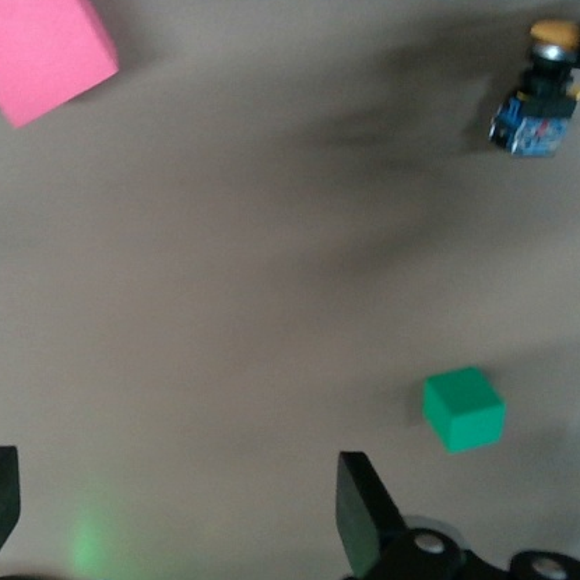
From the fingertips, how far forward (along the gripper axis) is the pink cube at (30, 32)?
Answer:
Around 9.8 cm
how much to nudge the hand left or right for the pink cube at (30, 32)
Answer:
Left by 7.4 cm
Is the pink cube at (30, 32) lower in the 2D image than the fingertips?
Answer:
No
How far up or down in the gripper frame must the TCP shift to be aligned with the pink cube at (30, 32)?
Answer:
Up by 16.6 cm
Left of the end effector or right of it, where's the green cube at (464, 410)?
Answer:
Right
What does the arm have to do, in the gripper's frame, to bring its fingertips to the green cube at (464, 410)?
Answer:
Right by 22.8 cm / down by 8.0 cm / forward by 29.6 cm
